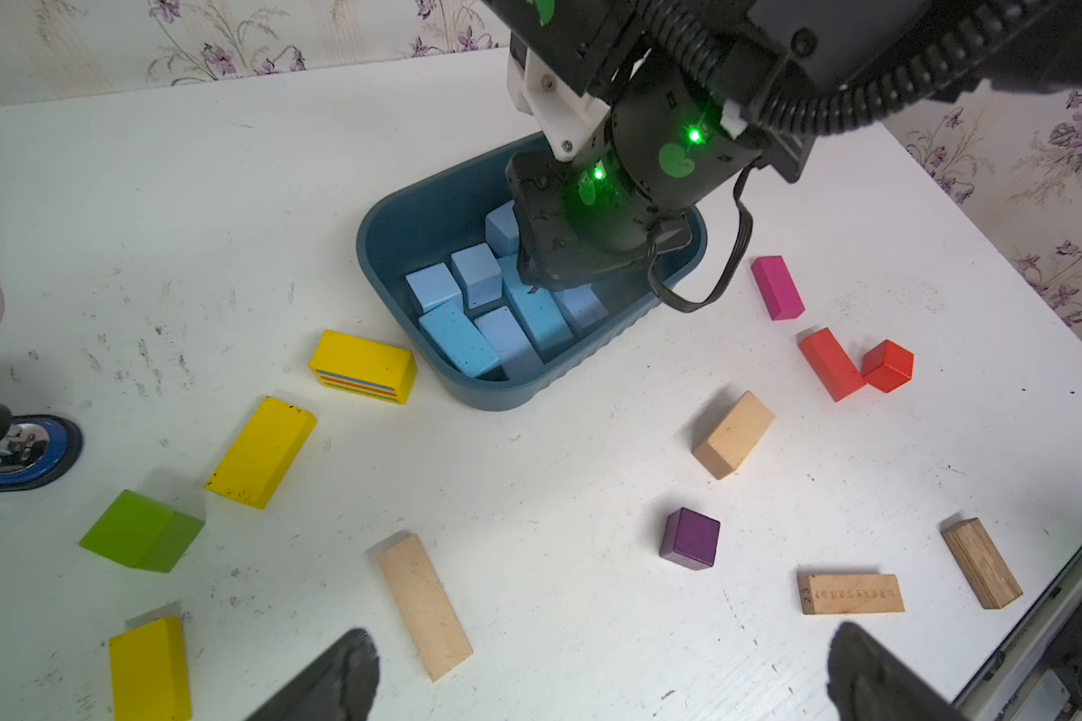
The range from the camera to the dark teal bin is 13.6 inches.
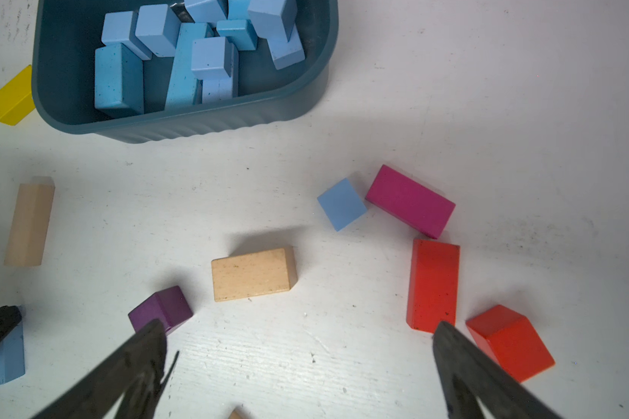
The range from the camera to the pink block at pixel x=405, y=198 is 7.7 inches.
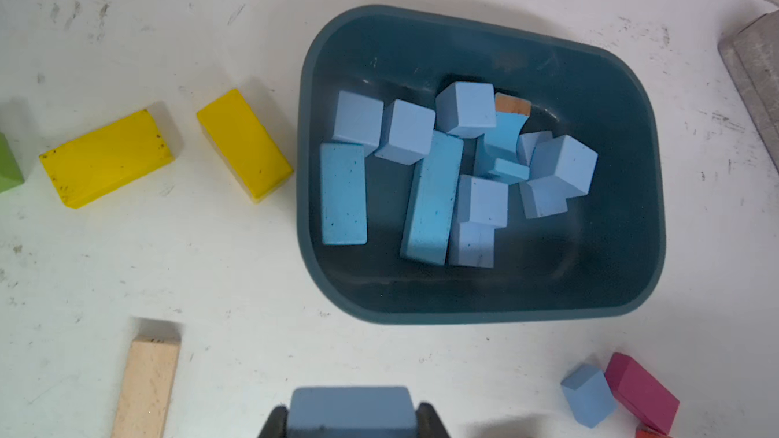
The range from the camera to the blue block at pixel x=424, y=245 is 10.4 inches.
